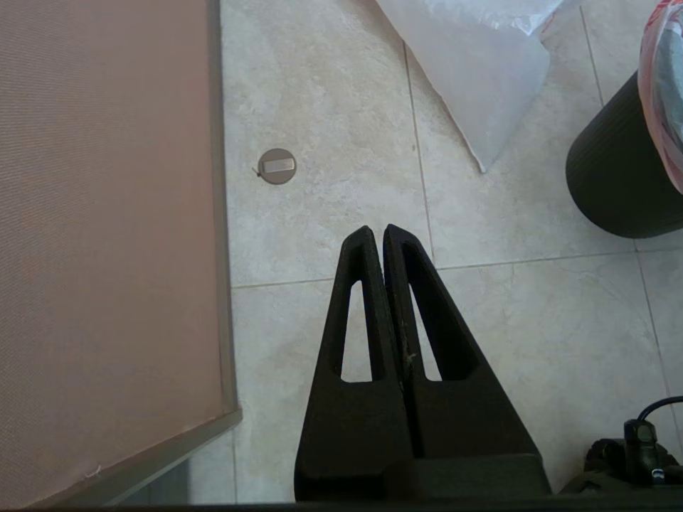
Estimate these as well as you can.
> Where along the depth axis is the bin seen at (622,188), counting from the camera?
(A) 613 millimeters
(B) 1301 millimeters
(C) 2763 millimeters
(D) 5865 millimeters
A
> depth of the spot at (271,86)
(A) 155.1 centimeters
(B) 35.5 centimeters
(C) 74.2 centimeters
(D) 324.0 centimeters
C
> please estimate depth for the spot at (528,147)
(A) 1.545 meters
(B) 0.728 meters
B
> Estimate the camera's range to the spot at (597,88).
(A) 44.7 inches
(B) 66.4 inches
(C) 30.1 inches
C
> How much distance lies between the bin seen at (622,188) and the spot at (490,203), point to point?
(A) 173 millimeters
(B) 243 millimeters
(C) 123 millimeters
A
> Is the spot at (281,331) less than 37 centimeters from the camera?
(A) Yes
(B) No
B
